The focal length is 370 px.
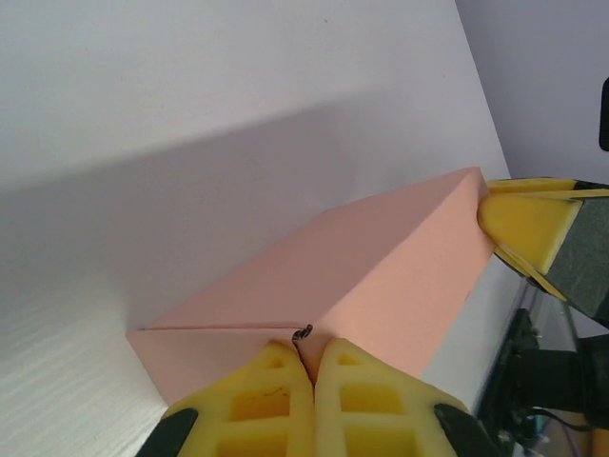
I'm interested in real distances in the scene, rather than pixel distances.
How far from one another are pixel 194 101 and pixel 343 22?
169 mm

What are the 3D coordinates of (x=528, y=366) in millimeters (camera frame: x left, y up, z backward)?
(-247, -149, -402)

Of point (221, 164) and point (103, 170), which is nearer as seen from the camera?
point (103, 170)

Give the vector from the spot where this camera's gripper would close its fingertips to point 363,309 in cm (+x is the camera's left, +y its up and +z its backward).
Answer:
(-1.6, 1.2, -1.2)

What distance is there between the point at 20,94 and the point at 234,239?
4.04 inches

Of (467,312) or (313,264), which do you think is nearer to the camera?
(313,264)

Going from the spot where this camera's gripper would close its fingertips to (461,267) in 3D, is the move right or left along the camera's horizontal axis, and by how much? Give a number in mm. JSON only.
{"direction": "right", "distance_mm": 65}

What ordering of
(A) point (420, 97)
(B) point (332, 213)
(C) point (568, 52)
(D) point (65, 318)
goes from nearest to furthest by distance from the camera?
1. (D) point (65, 318)
2. (B) point (332, 213)
3. (A) point (420, 97)
4. (C) point (568, 52)

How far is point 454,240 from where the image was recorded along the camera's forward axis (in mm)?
155

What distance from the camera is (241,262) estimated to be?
19.0cm

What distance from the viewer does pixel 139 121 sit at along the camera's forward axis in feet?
0.533

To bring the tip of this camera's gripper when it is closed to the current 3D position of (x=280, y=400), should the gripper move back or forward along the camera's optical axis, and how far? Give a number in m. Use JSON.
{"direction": "back", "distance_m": 0.023}

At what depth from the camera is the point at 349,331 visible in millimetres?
99

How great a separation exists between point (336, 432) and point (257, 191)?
0.521ft

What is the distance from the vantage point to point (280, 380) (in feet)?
0.238

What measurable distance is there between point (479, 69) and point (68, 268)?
25.75 inches

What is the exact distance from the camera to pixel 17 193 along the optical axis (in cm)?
12.8

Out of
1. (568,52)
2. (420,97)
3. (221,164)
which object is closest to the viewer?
(221,164)

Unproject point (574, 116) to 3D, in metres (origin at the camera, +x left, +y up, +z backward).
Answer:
(-0.407, 0.167, -0.552)

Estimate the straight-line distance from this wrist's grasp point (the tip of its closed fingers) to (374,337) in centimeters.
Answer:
2.4

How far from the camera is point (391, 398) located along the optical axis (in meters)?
0.069

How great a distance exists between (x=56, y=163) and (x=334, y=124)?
0.176 metres

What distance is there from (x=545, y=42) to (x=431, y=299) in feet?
1.926

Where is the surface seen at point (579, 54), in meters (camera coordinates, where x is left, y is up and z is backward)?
(-0.392, 0.245, -0.522)

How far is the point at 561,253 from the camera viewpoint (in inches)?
6.05

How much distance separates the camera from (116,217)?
0.492ft

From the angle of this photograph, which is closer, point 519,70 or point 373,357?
point 373,357
